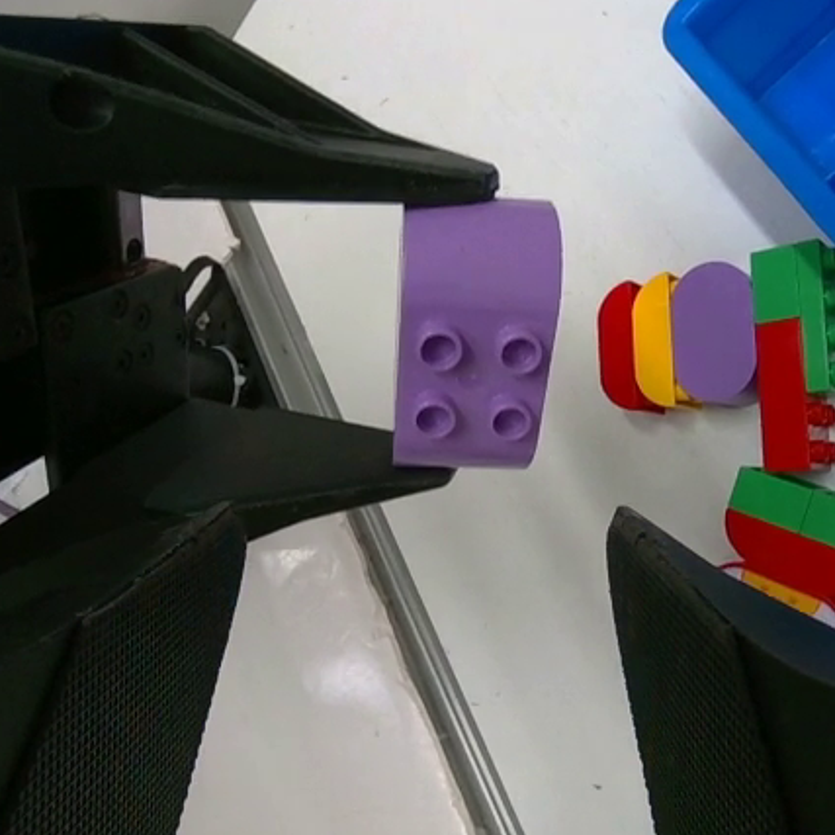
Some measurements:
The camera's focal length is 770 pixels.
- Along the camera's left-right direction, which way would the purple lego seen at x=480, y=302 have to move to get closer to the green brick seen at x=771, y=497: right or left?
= right
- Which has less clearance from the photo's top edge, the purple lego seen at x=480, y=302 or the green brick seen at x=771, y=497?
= the purple lego
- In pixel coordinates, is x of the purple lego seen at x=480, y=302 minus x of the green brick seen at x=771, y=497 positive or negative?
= negative
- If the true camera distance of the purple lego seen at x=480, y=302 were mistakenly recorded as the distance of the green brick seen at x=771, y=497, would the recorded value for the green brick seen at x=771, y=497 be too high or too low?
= too low
